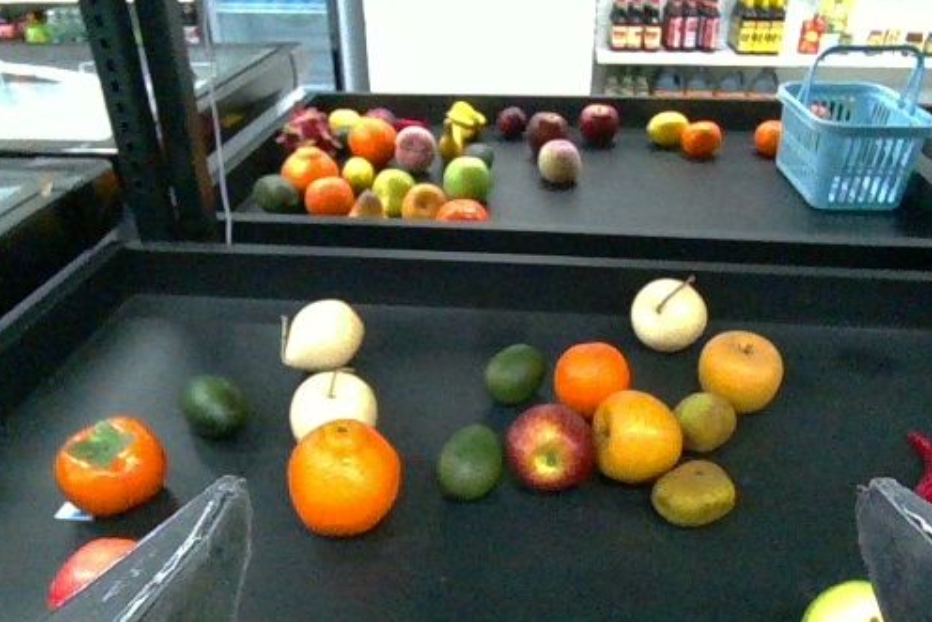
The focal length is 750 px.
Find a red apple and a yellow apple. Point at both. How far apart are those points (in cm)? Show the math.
Red apple: at (547, 448), depth: about 68.6 cm
Yellow apple: at (741, 371), depth: about 81.3 cm
Difference across the image: about 23.0 cm
Depth difference = 81.3 - 68.6 = 12.7 cm
Distance = sqrt(difference across the image^2 + depth difference^2) = sqrt(23.0^2 + 12.7^2) = 26.3 cm
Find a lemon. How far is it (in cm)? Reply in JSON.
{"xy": [667, 128], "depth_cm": 200.7}
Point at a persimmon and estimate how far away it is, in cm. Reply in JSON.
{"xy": [108, 466], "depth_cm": 64.7}
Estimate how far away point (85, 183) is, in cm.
103.4
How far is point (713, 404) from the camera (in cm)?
76.7
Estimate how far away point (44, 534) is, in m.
0.663
